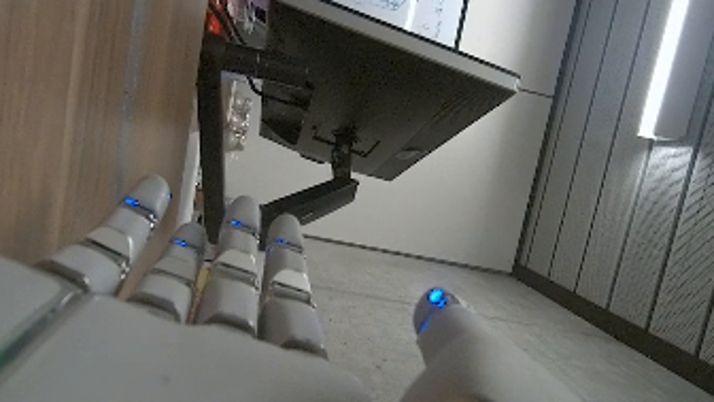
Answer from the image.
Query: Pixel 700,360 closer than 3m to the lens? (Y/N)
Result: Y
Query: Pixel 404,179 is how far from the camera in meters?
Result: 2.43m
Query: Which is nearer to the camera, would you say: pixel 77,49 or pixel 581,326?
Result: pixel 77,49
